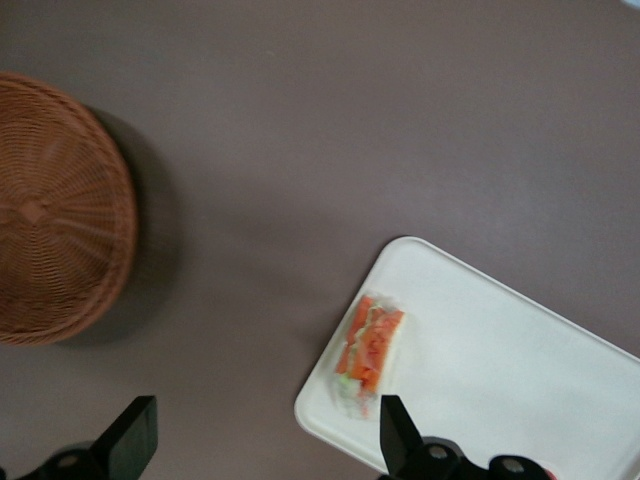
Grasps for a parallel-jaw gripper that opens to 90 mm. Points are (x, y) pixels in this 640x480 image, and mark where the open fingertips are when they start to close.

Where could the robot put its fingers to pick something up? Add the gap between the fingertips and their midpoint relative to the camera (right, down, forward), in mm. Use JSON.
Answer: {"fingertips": [[335, 339], [396, 360]], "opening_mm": 72, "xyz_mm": [49, 119, 441]}

